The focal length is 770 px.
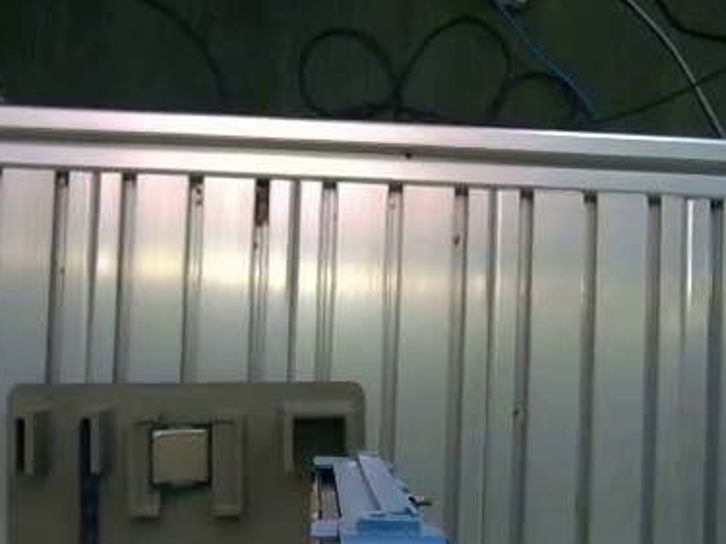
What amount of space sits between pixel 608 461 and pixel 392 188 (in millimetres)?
211

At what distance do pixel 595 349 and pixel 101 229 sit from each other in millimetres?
305

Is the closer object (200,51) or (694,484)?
(694,484)

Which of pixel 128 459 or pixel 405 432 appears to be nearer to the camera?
pixel 128 459

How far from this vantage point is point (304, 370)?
1.483ft

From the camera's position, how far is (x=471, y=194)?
475 mm

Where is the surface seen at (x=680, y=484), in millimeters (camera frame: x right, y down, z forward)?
(193, 130, 463)

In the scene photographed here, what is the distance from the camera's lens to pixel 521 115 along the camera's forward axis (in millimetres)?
1379

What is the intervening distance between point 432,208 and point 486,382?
11.0cm

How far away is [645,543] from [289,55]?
3.564 ft

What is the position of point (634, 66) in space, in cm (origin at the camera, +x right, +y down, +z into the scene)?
(47.6, -35.8, 140.9)

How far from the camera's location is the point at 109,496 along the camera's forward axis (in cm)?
42.5

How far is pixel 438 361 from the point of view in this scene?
461 mm

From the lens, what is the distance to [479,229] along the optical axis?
474 millimetres

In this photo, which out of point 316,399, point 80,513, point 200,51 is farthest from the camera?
point 200,51

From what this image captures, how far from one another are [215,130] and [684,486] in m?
0.356

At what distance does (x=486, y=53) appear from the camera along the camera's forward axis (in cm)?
138.5

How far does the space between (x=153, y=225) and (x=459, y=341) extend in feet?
0.644

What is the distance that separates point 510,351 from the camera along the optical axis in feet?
1.526

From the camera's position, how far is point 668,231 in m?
0.482

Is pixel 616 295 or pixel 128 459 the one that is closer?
pixel 128 459

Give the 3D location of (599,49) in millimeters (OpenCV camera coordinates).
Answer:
(413, -388, 1406)

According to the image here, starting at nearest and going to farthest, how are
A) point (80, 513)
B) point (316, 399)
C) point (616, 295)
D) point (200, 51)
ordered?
point (80, 513) < point (316, 399) < point (616, 295) < point (200, 51)
